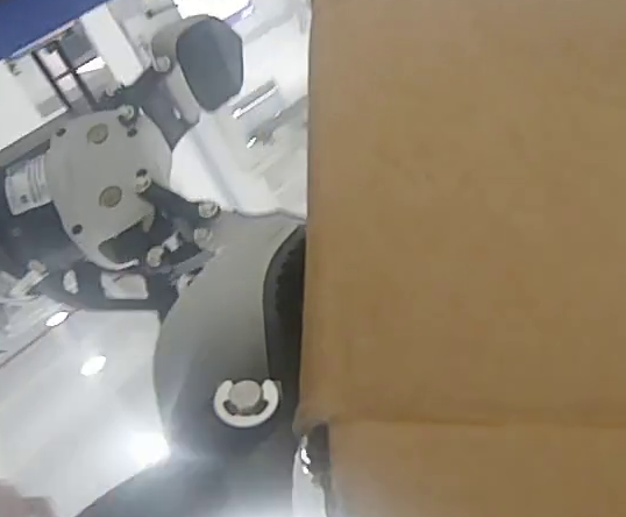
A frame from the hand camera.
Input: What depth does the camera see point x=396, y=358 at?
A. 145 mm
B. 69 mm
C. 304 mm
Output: B
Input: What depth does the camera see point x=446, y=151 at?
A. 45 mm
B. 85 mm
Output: B
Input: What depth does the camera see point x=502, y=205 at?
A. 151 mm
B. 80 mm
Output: B
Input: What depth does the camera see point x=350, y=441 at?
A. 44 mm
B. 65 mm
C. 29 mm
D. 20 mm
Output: B
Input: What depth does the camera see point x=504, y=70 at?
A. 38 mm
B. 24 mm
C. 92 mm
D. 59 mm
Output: C
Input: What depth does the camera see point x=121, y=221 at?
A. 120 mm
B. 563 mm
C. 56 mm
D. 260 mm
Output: D
